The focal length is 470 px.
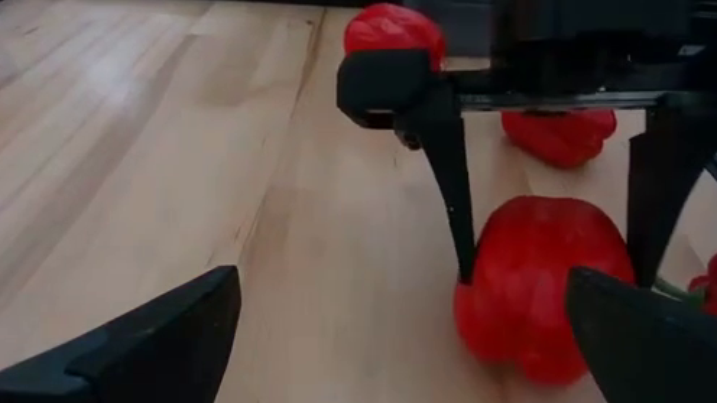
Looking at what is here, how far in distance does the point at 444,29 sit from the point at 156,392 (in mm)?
470

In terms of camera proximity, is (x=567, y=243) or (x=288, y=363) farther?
(x=288, y=363)

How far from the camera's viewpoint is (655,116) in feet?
0.632

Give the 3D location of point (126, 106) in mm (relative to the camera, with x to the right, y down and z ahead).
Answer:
(-198, -81, 403)

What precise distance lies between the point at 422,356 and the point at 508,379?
0.042m

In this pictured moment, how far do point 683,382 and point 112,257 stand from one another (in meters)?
0.280

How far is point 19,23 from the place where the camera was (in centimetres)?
52.8

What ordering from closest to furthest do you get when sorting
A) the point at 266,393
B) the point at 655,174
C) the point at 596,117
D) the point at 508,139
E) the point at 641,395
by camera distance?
the point at 641,395
the point at 655,174
the point at 266,393
the point at 596,117
the point at 508,139

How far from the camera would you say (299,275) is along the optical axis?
269 millimetres

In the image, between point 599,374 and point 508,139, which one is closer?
point 599,374

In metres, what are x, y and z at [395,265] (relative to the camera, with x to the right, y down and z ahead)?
(0.022, 0.038, 0.277)

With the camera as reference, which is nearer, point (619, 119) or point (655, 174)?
point (655, 174)

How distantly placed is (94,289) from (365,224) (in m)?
0.159

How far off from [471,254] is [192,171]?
217mm

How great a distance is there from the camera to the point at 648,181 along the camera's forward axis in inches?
7.67

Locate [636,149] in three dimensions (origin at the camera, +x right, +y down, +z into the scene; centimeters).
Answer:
(12.4, -2.3, 20.6)

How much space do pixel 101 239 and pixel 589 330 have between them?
27.6 centimetres

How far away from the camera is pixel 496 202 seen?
324 millimetres

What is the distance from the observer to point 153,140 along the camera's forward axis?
1.197 feet

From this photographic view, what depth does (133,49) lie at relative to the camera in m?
0.489

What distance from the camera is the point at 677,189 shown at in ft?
0.604

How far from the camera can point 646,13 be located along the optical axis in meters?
0.138

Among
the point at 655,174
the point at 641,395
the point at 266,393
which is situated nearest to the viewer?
the point at 641,395
